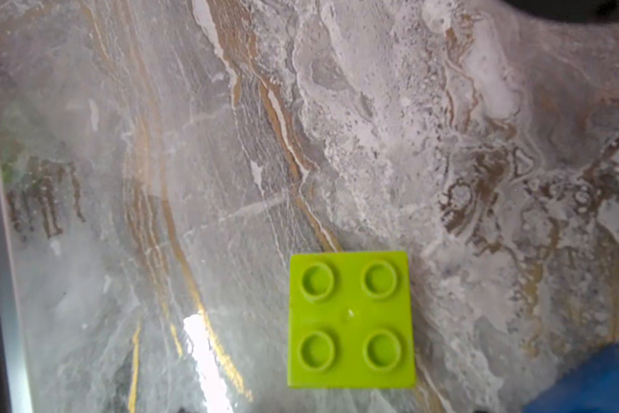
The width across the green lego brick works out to 3.1 cm.
